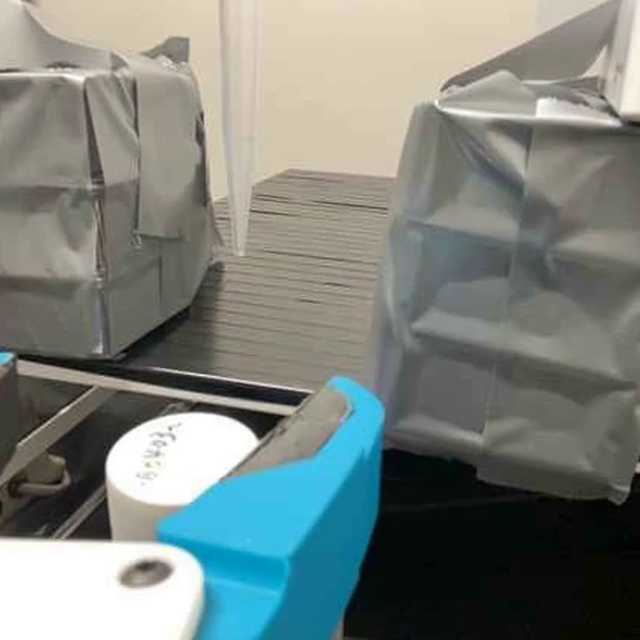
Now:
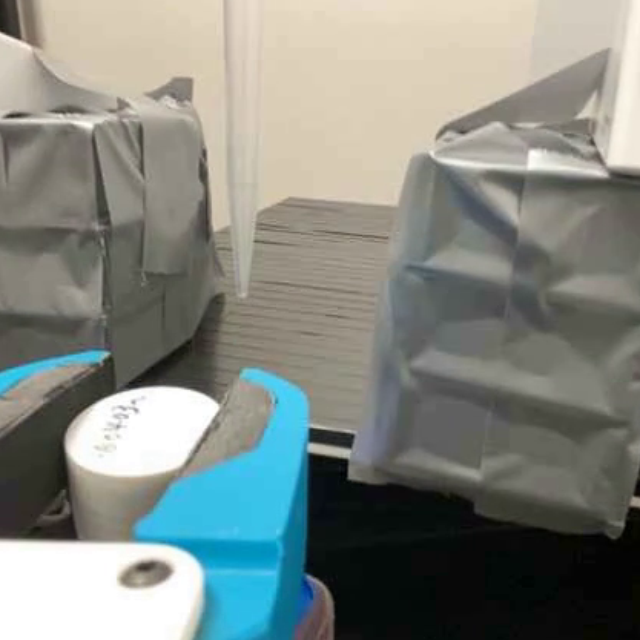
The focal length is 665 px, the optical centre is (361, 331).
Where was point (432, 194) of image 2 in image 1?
[436, 145]
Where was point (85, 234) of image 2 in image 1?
[78, 193]
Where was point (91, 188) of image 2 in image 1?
[83, 145]
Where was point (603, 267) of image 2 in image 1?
[613, 223]
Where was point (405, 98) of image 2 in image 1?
[408, 68]
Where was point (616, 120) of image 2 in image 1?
[629, 66]
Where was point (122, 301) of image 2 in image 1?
[117, 264]
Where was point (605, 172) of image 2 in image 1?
[617, 121]
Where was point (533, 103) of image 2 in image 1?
[539, 59]
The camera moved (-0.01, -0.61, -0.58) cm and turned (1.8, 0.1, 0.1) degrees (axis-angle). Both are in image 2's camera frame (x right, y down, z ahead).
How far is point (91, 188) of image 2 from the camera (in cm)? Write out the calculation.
Same point in image 1: (83, 145)
Lens distortion: small
Corrected for the turn = (83, 145) rotated by (-1.8, -0.1, -0.1) degrees = (84, 168)
Shift in y = 168 - 188 = -20 px
Pixels from centre = 168 - 331 = -163 px
Depth = (focal length · move down - pixels from centre · move ahead) / shift = (665 · (-0.61) - (-163) · (-0.58)) / (-20) = (-405.65 - 94.54) / (-20) = -500.19 / (-20) = 25.0 cm
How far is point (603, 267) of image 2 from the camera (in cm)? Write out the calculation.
Same point in image 1: (613, 223)
Lens distortion: small
Corrected for the turn = (613, 223) rotated by (-1.8, -0.1, -0.1) degrees = (610, 244)
Shift in y = 244 - 267 = -23 px
Pixels from centre = 244 - 331 = -87 px
Depth = (focal length · move down - pixels from centre · move ahead) / shift = (665 · (-0.61) - (-87) · (-0.58)) / (-23) = (-405.65 - 50.46) / (-23) = -456.11 / (-23) = 19.8 cm
